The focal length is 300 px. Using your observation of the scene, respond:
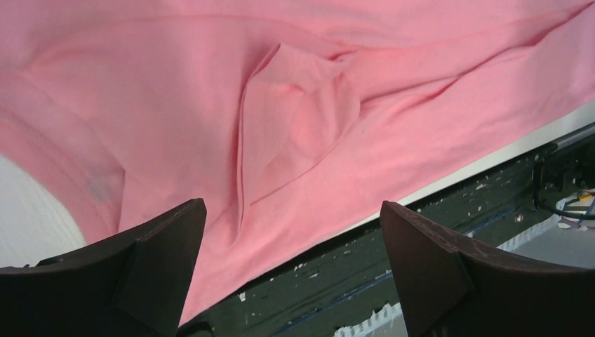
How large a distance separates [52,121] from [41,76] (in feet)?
0.082

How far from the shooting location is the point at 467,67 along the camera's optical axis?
28.6cm

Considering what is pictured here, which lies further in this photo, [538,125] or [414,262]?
[538,125]

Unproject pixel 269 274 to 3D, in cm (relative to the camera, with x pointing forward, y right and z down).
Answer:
(26.8, -2.5, 9.3)

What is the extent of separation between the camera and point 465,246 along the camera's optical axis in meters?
0.087

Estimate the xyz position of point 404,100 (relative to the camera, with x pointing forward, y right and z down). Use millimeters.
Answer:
(267, 95, -60)

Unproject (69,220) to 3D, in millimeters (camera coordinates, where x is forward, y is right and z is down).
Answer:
(196, -149, 34)

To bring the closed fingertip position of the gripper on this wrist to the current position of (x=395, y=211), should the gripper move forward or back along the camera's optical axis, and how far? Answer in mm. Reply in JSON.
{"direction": "back", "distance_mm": 20}

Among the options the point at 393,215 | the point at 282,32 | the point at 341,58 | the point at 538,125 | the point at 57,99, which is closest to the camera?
the point at 393,215

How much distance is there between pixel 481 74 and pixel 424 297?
27.0 centimetres

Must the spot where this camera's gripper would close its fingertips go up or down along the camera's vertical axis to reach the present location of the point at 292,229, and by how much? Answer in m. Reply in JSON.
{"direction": "down", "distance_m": 0.034}

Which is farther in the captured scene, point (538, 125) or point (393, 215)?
point (538, 125)

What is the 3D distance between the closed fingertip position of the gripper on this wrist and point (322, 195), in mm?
113

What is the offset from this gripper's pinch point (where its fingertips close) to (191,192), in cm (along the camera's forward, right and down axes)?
(7.0, -7.4, -0.2)

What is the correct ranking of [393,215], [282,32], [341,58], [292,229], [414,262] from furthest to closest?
[292,229] → [341,58] → [282,32] → [393,215] → [414,262]

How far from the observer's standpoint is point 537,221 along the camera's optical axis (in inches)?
16.04

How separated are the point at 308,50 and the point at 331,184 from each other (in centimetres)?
11.0

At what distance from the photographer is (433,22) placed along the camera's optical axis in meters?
0.256

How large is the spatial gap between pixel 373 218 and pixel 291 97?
0.147 meters

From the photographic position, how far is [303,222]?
0.854 ft

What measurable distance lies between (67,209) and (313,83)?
0.619 ft

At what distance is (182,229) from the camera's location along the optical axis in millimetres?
120

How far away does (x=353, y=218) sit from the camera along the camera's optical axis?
278 mm

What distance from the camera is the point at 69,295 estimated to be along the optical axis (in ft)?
0.199

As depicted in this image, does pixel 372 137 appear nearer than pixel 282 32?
No

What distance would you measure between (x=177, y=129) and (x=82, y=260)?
0.141 metres

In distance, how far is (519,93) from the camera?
31.8cm
